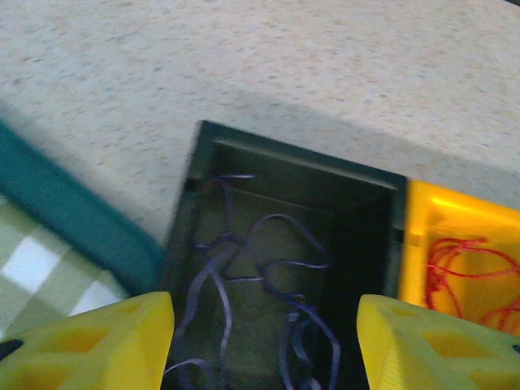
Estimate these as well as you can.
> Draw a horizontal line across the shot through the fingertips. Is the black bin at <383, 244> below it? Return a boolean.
false
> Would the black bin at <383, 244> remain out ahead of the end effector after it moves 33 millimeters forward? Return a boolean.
true
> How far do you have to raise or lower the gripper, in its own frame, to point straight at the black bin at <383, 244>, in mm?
down: 27
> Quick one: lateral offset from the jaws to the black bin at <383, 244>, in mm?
right: 63
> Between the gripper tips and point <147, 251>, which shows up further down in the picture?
the gripper tips
